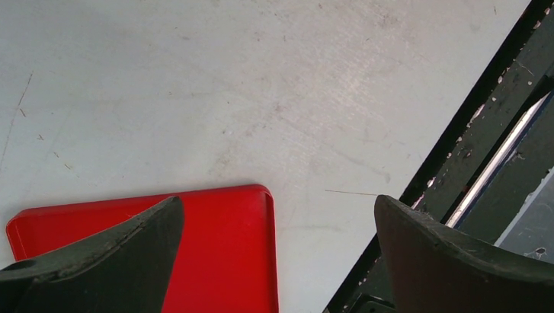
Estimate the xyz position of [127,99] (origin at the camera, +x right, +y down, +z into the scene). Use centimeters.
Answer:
(-10.9, -4.2, 24.1)

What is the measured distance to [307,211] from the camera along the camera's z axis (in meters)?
0.298

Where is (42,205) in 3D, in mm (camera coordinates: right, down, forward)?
(-180, 37, 252)

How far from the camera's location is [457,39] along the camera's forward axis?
0.906ft

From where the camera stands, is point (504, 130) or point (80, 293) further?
point (504, 130)

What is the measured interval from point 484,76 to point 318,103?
15.8 cm

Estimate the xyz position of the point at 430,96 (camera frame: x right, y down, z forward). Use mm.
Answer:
(136, -53, 287)

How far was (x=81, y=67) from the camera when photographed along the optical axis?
9.02 inches

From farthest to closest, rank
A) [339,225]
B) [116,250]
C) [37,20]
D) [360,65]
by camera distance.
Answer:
1. [339,225]
2. [360,65]
3. [37,20]
4. [116,250]

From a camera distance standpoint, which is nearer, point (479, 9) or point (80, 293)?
point (80, 293)

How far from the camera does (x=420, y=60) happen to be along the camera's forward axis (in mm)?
275

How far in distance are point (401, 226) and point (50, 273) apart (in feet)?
0.333

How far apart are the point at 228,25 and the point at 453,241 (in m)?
0.208

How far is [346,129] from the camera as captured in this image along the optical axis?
28.1cm

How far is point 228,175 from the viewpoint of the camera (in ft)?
0.896

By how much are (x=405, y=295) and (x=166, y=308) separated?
0.254 metres

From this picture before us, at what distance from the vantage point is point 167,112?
0.249 m

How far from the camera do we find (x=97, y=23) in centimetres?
22.3

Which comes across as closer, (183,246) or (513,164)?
(183,246)

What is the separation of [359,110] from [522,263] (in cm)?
21.7

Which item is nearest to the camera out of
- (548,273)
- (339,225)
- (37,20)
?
(548,273)

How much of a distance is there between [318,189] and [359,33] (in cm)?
13.4

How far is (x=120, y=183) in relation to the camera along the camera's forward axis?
258 millimetres
